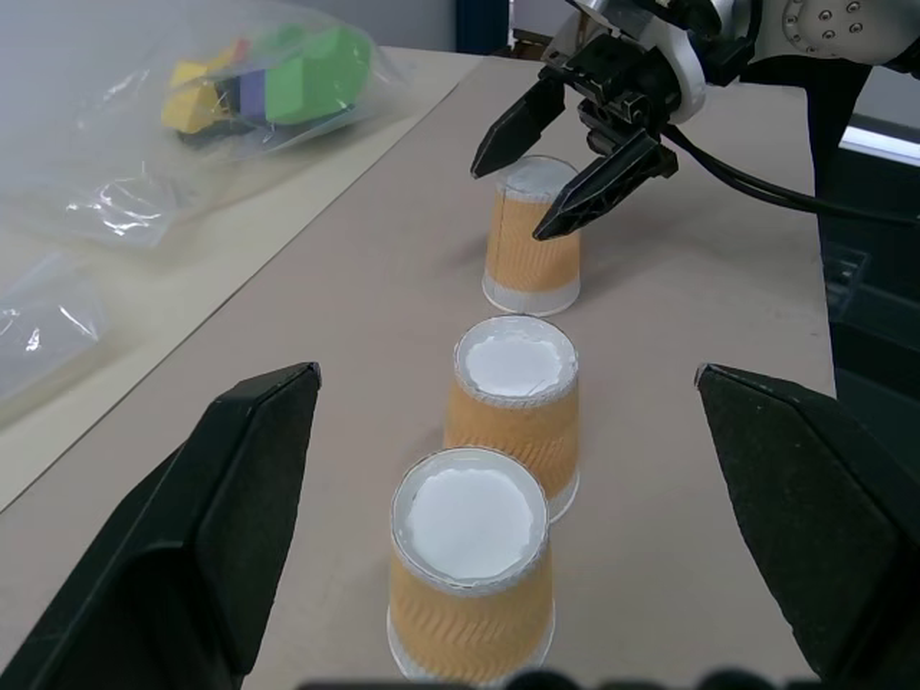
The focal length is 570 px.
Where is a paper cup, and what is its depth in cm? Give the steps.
Position in the image: (470, 617)
Opposite edges: (391, 566), (549, 566)
Span in the image = 549 - 391 = 158 px
Actual span ≈ 5.1 cm
Depth = focal length * actual span / span in the image = 570 * 5.1 / 158 = 18.4 cm
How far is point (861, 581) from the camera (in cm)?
6.3
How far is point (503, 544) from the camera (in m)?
0.174
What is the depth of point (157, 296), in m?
0.402
